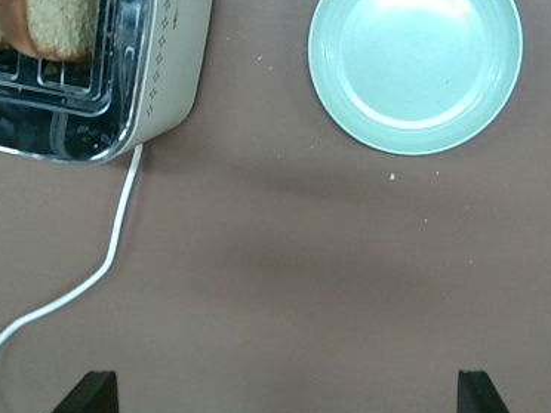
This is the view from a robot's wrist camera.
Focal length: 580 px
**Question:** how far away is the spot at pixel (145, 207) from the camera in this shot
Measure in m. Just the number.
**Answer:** 0.621

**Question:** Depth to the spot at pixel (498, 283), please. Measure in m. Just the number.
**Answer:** 0.596

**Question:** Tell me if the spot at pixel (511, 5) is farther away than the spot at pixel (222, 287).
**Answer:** no

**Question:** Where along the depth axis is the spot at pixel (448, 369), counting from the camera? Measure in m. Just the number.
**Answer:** 0.632

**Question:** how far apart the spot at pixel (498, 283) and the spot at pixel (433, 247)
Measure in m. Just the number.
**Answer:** 0.081

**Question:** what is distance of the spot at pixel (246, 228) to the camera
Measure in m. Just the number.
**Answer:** 0.614

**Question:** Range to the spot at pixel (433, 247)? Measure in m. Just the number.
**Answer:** 0.594

